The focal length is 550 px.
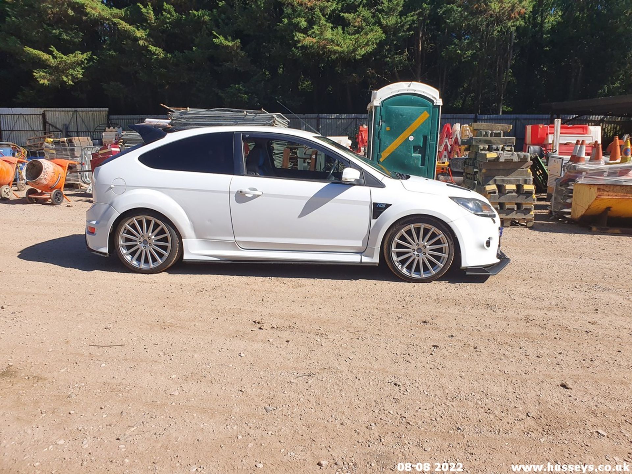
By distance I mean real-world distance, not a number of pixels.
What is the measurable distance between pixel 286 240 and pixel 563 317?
289 centimetres

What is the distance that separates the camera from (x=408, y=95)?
35.3 feet

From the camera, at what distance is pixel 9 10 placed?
32.2 m

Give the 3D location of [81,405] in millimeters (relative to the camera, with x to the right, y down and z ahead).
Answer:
(-1461, 1047, 3438)

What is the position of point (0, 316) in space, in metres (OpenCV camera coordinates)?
(-2.81, 0.71, 4.91)

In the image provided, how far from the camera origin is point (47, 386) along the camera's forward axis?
144 inches

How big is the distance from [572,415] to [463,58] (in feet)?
103

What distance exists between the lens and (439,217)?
596cm

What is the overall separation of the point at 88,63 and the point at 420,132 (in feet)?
93.7

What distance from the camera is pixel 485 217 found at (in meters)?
6.10

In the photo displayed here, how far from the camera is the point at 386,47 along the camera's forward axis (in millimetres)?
31297

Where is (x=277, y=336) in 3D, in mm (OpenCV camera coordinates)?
(-313, 822, 4539)

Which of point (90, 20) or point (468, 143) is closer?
point (468, 143)

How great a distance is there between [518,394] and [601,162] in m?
8.21

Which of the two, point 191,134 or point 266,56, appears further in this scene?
point 266,56

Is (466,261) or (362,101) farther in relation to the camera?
(362,101)

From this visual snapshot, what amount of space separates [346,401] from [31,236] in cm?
676

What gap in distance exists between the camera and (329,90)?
3566 centimetres

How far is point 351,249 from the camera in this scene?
240 inches

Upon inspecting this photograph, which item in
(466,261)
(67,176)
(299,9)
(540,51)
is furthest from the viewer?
(540,51)

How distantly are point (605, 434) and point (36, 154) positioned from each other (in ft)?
72.2

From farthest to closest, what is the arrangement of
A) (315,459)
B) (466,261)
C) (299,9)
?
(299,9) > (466,261) > (315,459)

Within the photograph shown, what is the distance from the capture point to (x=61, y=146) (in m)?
17.4
